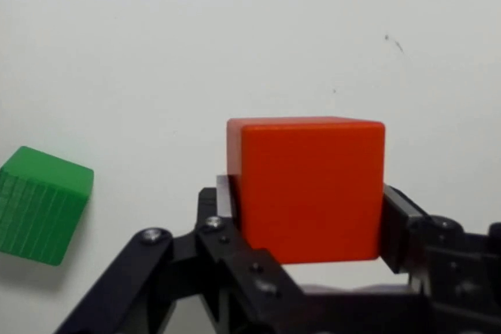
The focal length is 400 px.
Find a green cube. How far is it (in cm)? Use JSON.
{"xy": [32, 208], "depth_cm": 22.2}
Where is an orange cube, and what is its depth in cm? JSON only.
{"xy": [313, 191], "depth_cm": 14.1}
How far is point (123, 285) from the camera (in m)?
0.096
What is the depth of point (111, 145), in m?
0.273
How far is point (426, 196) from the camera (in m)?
0.342
